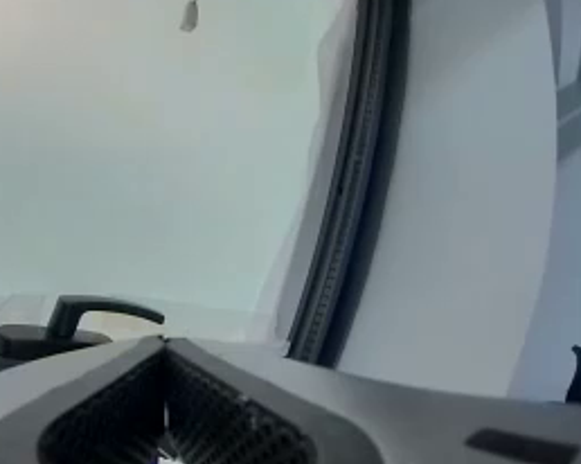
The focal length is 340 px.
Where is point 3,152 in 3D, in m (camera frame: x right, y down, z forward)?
(-0.234, -0.060, 0.208)

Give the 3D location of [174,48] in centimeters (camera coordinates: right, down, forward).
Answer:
(-11.7, -20.2, 32.4)

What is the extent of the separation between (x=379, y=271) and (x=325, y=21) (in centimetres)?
43.2

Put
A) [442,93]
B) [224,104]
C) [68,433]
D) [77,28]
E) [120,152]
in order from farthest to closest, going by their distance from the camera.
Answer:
[442,93] → [224,104] → [120,152] → [77,28] → [68,433]

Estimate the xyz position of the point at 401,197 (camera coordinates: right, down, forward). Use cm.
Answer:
(18.4, -5.3, 58.7)

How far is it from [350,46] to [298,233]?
355mm

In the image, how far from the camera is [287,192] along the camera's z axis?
1.771ft

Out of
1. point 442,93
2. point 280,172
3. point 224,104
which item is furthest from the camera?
point 442,93

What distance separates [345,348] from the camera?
58.7 centimetres

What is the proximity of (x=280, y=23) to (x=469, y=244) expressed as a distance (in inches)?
16.81

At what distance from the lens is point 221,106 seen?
1.306ft

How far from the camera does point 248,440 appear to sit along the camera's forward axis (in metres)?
0.081

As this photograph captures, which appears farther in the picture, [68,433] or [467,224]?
[467,224]

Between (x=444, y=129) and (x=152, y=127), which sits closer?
(x=152, y=127)

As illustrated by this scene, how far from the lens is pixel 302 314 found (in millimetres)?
577

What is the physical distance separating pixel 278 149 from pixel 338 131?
0.144 metres

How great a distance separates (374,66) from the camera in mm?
588

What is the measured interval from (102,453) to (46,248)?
26.0 centimetres

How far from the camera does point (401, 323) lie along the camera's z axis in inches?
21.84

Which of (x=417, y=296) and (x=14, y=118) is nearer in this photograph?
(x=14, y=118)

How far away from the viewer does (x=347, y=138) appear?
1.931 ft

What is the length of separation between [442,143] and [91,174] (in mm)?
528

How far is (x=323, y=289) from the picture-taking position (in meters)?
0.571
